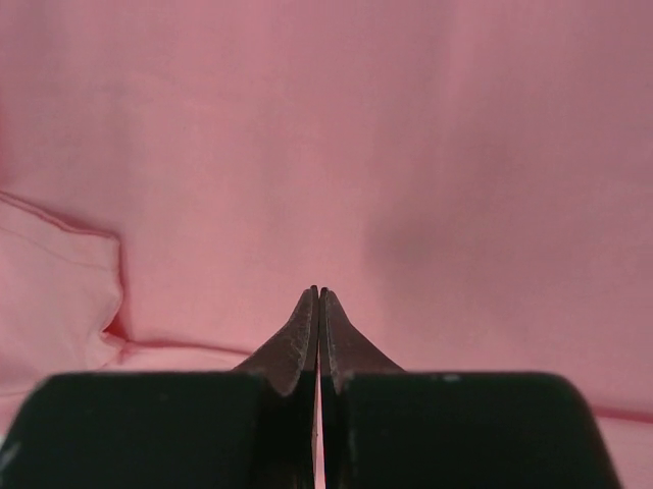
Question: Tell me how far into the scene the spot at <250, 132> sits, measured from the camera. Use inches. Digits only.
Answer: 7.4

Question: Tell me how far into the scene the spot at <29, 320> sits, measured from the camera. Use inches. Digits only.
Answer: 10.1

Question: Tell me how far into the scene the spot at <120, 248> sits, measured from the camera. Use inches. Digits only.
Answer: 8.8

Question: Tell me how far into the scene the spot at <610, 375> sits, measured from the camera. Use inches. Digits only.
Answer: 6.8

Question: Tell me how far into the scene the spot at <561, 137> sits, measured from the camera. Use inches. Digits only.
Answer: 6.2

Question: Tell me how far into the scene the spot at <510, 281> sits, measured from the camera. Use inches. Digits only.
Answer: 6.9

